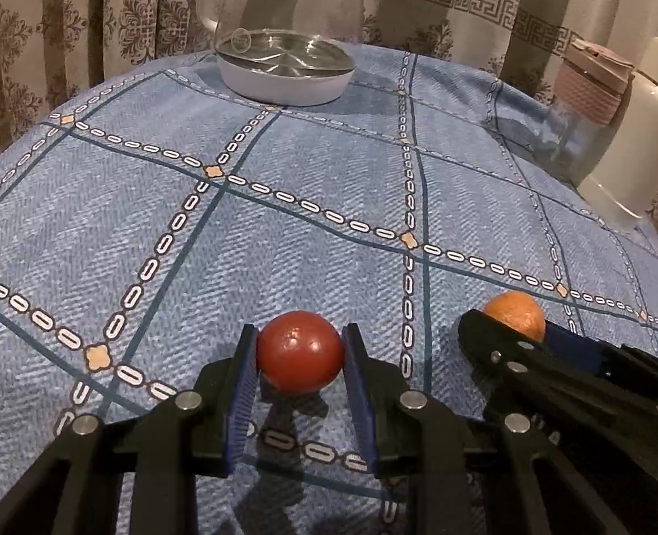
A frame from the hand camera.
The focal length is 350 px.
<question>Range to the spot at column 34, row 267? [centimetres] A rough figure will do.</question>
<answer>About 12 centimetres.</answer>
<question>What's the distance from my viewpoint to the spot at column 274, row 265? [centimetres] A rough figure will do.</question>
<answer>About 17 centimetres.</answer>
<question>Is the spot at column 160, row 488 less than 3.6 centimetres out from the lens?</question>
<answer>Nope.</answer>
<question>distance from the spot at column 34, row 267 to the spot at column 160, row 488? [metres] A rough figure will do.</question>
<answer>About 0.14 metres.</answer>
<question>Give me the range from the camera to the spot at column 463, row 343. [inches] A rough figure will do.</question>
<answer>About 6 inches.</answer>
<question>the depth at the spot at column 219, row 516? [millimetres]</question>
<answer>About 94 millimetres.</answer>
